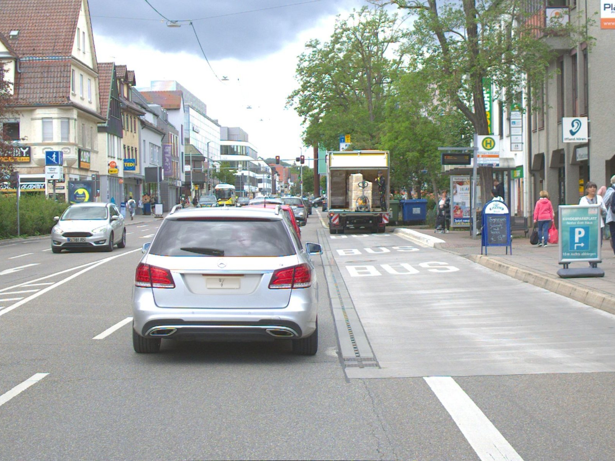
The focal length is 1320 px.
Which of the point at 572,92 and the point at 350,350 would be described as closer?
the point at 350,350

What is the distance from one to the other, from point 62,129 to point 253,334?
68518 mm

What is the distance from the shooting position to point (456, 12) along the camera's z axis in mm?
42327

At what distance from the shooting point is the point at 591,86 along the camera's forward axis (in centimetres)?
4469

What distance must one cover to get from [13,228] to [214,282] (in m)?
42.0

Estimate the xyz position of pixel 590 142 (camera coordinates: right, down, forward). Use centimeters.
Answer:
(965, -297, 4504)

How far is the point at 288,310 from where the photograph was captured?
11.9m

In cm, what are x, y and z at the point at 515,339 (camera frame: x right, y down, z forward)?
(227, 119, 1443)

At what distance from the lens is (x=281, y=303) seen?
11.9 metres

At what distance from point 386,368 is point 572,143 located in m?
37.6

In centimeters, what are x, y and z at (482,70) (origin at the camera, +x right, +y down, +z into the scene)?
(537, -490, 4061)

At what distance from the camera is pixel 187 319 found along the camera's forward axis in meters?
11.8

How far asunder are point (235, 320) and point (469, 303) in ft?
25.7

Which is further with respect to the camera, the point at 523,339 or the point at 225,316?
the point at 523,339

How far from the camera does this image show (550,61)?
135 feet

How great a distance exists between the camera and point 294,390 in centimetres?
1095

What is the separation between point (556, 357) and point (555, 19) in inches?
1377

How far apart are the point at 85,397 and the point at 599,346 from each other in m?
5.86

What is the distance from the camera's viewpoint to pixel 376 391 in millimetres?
10846

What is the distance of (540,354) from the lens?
13167 millimetres

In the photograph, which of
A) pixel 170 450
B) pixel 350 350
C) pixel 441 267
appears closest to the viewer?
pixel 170 450

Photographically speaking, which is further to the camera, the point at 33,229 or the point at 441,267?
the point at 33,229

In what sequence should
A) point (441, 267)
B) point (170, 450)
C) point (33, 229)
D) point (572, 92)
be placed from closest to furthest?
point (170, 450) → point (441, 267) → point (572, 92) → point (33, 229)
